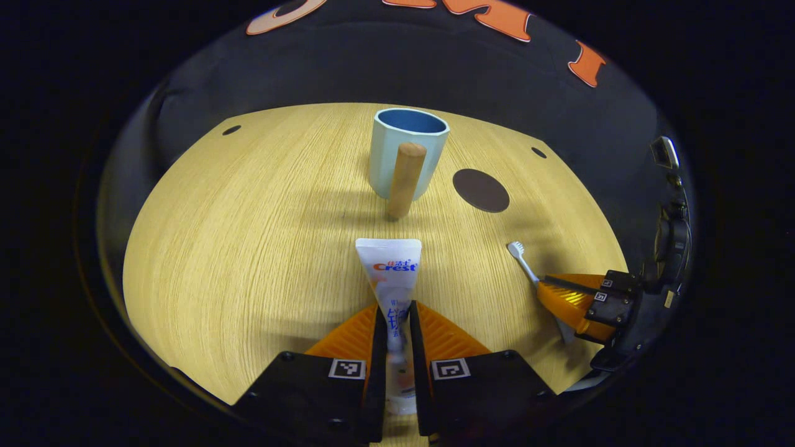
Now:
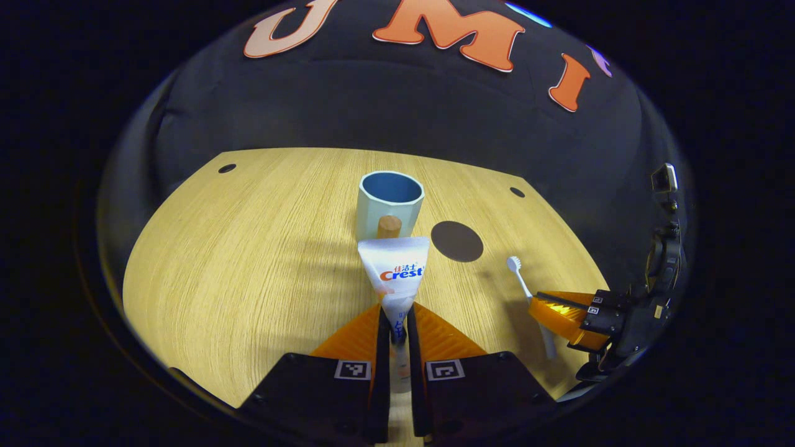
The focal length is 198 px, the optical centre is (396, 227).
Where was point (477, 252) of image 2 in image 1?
[504, 203]
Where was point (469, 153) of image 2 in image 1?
[488, 109]
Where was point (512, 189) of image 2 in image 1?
[533, 148]
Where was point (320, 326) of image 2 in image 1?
[324, 281]
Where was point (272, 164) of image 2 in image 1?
[278, 120]
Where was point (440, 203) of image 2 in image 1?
[461, 151]
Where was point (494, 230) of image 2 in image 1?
[518, 183]
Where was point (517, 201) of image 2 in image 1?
[539, 161]
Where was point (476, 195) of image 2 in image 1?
[498, 150]
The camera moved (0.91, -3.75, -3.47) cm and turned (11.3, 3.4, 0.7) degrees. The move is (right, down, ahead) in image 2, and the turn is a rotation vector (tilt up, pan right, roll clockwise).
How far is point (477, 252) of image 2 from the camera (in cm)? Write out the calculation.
In image 1: (504, 203)
Lens distortion: too large to triangulate
Depth by eye ≈ 33.1 cm
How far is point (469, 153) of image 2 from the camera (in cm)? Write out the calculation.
In image 1: (488, 109)
Lens distortion: too large to triangulate
Depth by eye ≈ 58.1 cm
